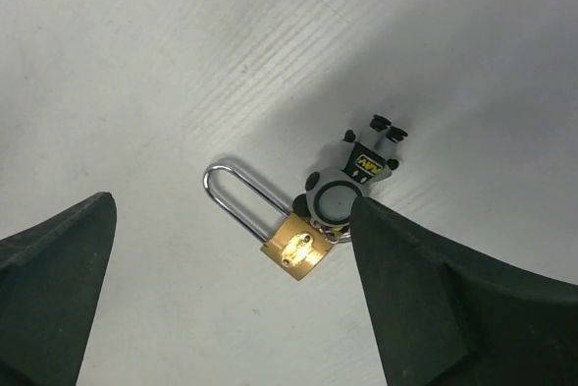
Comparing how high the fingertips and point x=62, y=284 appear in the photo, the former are higher.
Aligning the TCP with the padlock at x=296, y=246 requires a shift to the right.
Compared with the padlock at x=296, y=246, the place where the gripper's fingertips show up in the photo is higher.
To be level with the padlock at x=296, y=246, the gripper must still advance 1.9cm.
